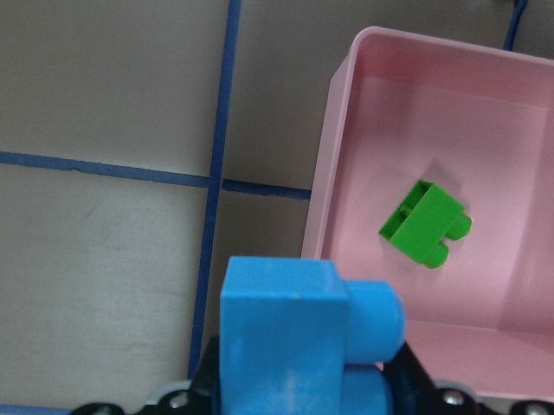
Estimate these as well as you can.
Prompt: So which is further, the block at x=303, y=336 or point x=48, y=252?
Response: Point x=48, y=252 is deeper.

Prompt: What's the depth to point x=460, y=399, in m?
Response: 0.107 m from the camera.

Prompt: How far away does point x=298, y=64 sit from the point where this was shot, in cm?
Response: Its depth is about 35.0 cm.

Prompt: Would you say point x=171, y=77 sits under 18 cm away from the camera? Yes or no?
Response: no

